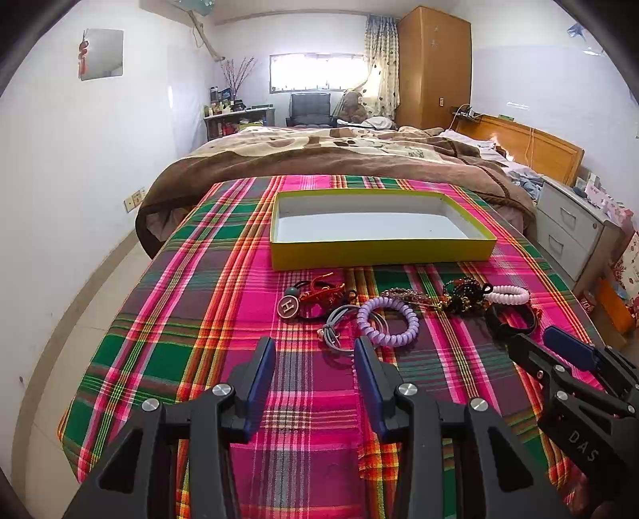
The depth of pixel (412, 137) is 128.9cm.
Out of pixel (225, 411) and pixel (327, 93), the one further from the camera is pixel (327, 93).
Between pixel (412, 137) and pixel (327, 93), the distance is 170.0cm.
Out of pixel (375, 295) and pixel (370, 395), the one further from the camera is pixel (375, 295).
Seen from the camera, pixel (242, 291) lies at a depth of 22.9cm.
